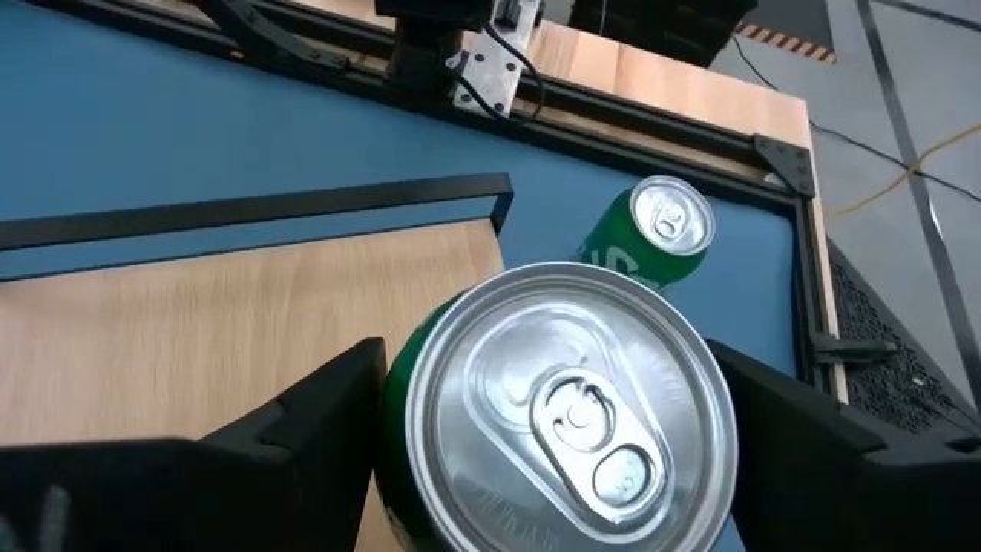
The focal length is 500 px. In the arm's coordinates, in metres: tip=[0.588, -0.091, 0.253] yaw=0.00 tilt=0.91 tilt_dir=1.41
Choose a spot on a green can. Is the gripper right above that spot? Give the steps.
Green can: at (560, 414)
Going straight down, the gripper lands at: (543, 362)
Gap right in the image ≈ -0.003 m
Gap up in the image ≈ -0.017 m
Image right, in the arm's axes = (cos(yaw), sin(yaw)) = (cos(0.00), sin(0.00)) = (1.000, 0.000)
Image up, in the arm's axes = (-sin(yaw), cos(yaw)) = (0.000, 1.000)
Move = gap right × image right + gap up × image up = -0.003 × (1.000, 0.000) + (-0.017) × (0.000, 1.000) = (-0.003, -0.017) m
Goal = tip + move = (0.588, -0.091) + (-0.003, -0.017) = (0.585, -0.108) m
Length of the move = √((-0.003)² + (-0.017)²) = 0.017 m
Lined up (within 0.02 m)? 0.017 < 0.02, so yes
